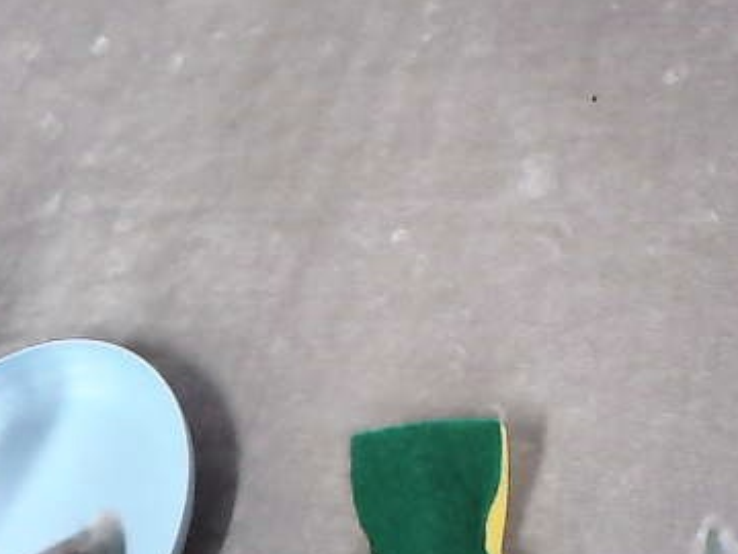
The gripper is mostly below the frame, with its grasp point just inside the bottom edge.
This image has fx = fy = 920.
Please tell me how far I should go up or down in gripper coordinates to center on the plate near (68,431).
Down by 5.3 in.
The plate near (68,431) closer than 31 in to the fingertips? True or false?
True.
